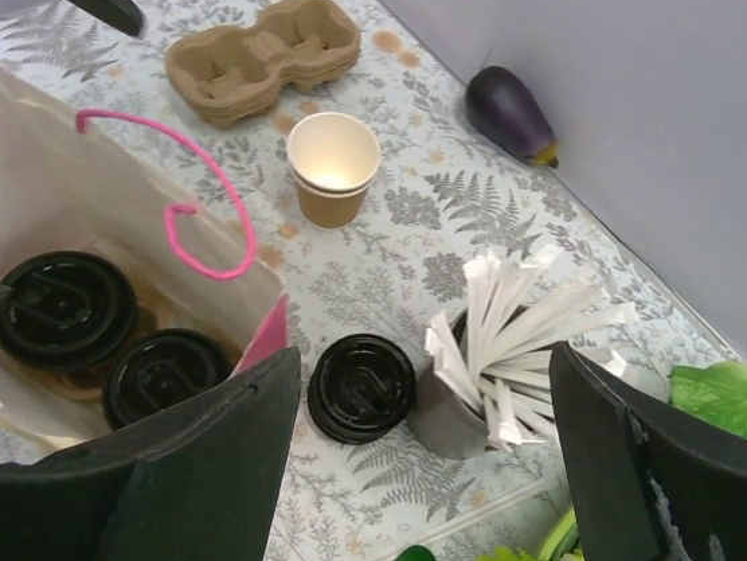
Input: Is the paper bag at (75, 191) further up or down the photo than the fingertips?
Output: Up.
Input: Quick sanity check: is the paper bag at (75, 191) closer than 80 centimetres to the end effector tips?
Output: Yes.
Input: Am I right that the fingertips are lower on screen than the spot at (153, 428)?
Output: No.
